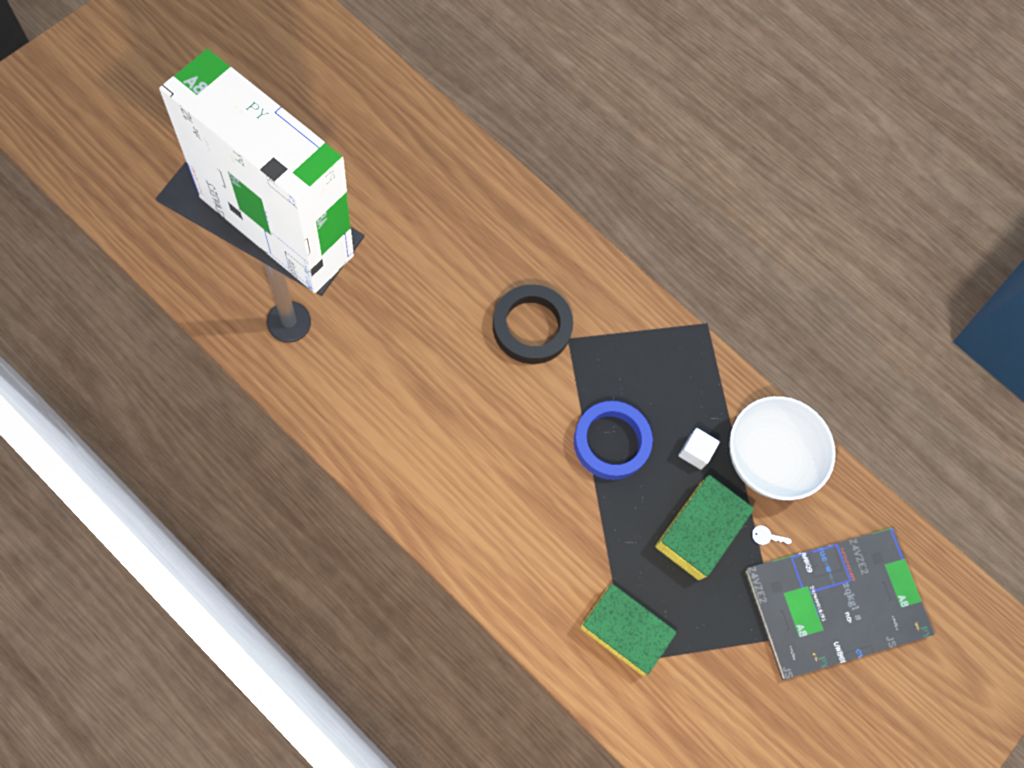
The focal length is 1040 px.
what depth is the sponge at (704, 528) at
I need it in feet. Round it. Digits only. 4
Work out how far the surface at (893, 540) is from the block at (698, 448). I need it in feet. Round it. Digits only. 1
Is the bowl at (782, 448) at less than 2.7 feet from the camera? No
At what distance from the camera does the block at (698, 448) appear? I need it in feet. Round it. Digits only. 5
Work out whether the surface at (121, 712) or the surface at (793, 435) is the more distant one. surface at (121, 712)
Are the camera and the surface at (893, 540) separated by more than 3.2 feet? Yes
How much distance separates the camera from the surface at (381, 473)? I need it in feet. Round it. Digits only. 5
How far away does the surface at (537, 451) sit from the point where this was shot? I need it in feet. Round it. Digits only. 5
